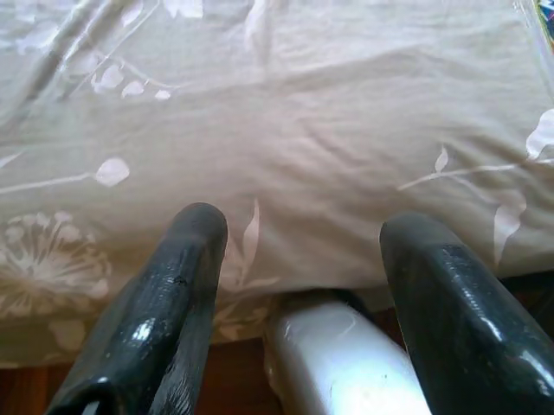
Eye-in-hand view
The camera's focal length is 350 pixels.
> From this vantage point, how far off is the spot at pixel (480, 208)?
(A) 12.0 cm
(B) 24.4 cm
B
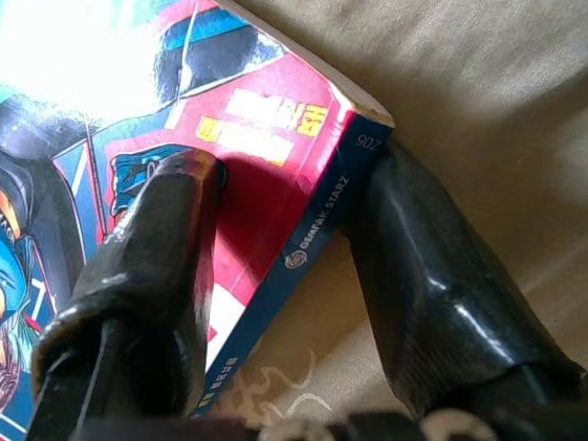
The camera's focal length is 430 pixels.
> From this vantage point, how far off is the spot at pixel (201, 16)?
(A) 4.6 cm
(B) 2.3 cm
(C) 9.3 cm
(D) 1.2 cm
C
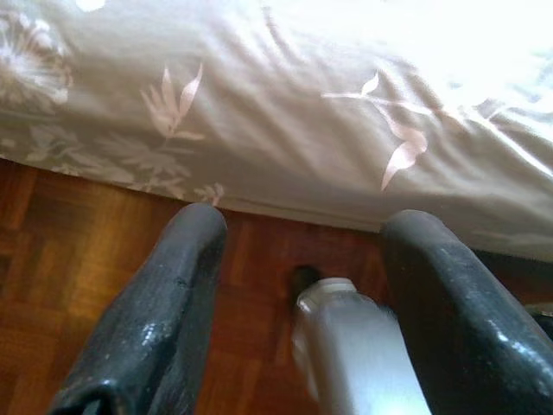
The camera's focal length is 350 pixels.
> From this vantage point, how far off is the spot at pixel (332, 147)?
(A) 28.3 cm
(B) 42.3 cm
A
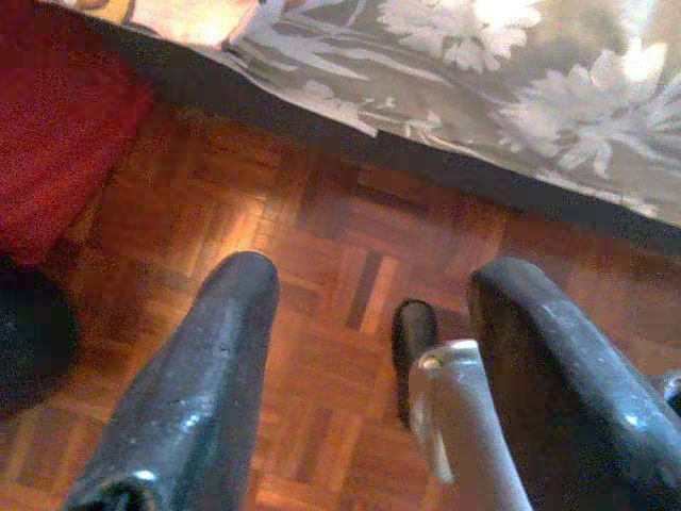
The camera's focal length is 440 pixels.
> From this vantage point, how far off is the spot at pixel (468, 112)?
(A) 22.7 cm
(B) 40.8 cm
B
